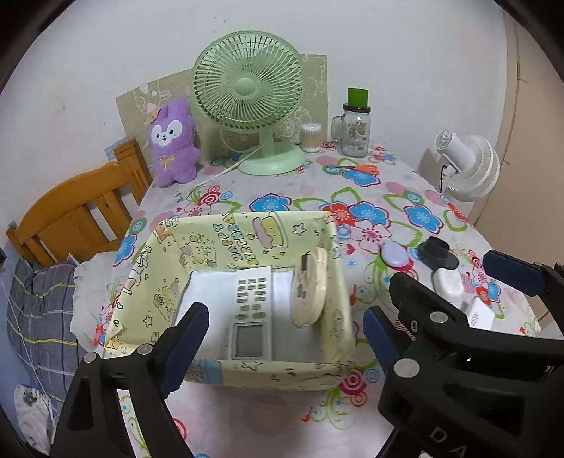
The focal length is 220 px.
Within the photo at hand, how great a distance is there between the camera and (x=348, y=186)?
420 mm

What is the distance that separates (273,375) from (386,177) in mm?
474

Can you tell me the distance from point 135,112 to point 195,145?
0.719 feet

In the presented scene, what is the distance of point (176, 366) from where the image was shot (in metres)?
0.07

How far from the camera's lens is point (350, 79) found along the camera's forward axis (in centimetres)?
47.7

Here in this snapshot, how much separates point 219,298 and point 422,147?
899mm

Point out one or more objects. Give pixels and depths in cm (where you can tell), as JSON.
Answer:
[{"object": "cream round case", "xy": [310, 289], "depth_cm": 19.2}, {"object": "white remote control", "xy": [251, 314], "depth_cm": 21.4}, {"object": "yellow cartoon-print box", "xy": [246, 226], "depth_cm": 22.2}, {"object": "white plug", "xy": [447, 282], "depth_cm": 22.4}, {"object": "white block", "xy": [481, 314]}]

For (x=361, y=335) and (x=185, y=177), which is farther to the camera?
(x=185, y=177)

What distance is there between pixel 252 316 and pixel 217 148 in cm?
52.1

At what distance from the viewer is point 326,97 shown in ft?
1.69

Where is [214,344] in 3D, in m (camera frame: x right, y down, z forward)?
(-0.075, 0.107, 0.210)

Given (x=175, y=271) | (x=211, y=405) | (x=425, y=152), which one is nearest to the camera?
(x=211, y=405)

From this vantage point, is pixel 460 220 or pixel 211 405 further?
pixel 460 220

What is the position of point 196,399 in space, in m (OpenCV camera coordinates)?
(-0.092, 0.162, 0.173)

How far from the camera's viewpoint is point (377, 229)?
32.7 centimetres

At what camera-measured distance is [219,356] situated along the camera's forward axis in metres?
0.20

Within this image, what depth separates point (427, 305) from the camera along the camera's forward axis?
0.07 metres

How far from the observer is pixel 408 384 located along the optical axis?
0.136ft
